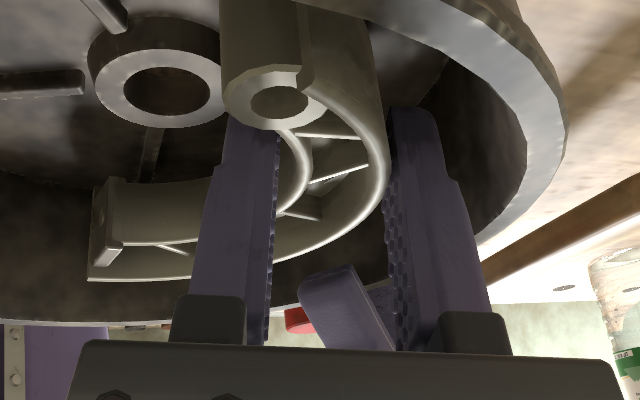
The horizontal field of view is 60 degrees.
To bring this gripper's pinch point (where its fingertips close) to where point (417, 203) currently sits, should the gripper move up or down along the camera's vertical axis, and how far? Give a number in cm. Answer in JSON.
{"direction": "down", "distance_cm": 1.7}

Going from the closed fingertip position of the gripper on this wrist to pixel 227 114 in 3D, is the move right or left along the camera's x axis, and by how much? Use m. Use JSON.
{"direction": "left", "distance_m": 0.029}

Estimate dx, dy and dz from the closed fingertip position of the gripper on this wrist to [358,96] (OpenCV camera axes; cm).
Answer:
(0.4, -0.1, -3.7)

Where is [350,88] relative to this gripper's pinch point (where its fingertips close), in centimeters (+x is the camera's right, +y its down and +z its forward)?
(0.2, -0.2, -3.8)

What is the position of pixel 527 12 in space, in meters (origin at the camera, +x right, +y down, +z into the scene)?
(0.052, -0.047, 0.139)

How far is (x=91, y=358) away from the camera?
0.220ft

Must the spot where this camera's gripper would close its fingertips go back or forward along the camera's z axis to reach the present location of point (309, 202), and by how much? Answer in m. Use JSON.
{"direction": "forward", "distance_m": 0.018}

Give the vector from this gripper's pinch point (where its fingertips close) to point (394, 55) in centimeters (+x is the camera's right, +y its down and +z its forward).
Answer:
(1.6, -2.0, 1.0)

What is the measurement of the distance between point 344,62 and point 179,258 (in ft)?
0.314

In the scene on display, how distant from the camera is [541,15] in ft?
0.460

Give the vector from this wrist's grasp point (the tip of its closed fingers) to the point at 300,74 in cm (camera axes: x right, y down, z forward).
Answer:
(-0.6, -0.3, -4.4)

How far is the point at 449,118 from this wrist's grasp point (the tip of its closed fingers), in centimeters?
3.5

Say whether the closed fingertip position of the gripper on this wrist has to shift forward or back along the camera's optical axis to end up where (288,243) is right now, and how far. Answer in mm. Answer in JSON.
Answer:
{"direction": "forward", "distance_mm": 27}

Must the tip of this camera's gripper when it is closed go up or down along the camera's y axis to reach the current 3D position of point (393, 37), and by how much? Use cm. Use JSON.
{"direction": "up", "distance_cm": 2.2}

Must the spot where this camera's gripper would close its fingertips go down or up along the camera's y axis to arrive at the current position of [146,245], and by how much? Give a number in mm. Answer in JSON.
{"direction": "down", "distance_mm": 29}

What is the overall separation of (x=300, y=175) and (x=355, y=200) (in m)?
0.018

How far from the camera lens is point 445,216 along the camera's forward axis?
0.332 feet

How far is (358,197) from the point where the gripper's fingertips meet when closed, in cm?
1.8

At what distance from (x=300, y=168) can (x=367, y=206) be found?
0.020 metres

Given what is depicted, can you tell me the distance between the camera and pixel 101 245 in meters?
0.150
